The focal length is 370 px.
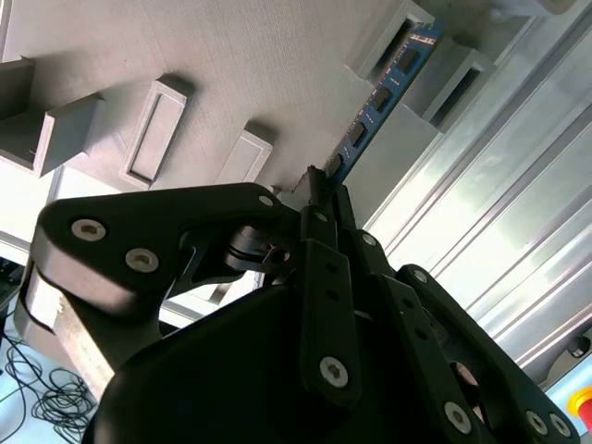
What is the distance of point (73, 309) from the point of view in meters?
0.07

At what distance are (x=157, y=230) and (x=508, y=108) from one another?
0.19 meters

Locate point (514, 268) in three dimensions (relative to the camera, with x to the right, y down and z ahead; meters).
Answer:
(0.147, 0.033, 0.244)

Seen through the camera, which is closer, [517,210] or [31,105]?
[31,105]

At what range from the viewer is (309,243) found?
0.337 ft

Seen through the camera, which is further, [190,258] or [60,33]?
[60,33]

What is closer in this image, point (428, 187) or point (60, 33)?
point (60, 33)

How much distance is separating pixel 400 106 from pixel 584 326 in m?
0.22

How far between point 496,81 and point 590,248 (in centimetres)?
13.5

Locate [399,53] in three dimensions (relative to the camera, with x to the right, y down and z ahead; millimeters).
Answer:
(40, -64, 141)

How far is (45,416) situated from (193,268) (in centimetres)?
187.3

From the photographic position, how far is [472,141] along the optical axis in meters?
0.20

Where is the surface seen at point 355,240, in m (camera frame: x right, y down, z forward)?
(0.021, 0.007, 0.125)

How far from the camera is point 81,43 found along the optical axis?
0.17 m

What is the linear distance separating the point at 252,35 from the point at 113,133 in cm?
9.0

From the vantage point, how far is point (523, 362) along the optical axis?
0.938 ft

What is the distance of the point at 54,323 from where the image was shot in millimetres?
78

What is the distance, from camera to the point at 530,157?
0.673ft

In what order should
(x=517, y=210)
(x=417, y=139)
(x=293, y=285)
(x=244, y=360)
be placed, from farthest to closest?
(x=517, y=210)
(x=417, y=139)
(x=293, y=285)
(x=244, y=360)

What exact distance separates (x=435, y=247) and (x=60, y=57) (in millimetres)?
234

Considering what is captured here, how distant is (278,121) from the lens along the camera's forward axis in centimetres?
19.0

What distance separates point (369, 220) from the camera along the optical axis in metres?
0.23

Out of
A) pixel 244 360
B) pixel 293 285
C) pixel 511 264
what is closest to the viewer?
pixel 244 360
